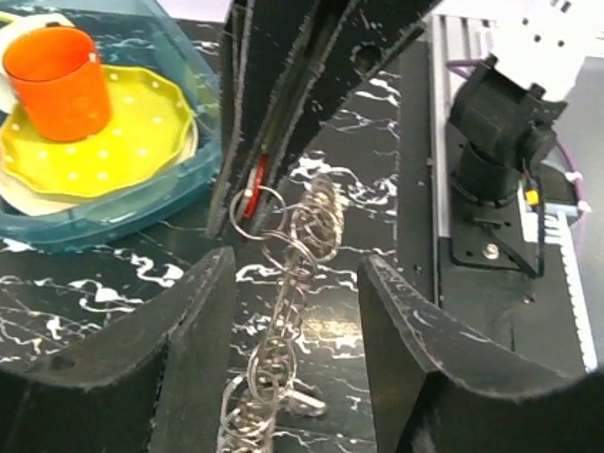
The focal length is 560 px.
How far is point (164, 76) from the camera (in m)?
0.65
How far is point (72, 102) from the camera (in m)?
0.54
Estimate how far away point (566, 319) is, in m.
0.49
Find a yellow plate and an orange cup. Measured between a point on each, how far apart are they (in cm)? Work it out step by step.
Yellow plate: at (143, 136), depth ≈ 58.7 cm
Orange cup: at (52, 65), depth ≈ 56.4 cm
Difference in the image plane ≈ 11.3 cm
Depth difference = 58.7 − 56.4 = 2.3 cm
Straight-line distance = √(difference in the image plane² + depth difference²) = √(11.3² + 2.3²) = 11.5 cm
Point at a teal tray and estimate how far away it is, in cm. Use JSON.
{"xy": [112, 7], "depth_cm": 69.7}
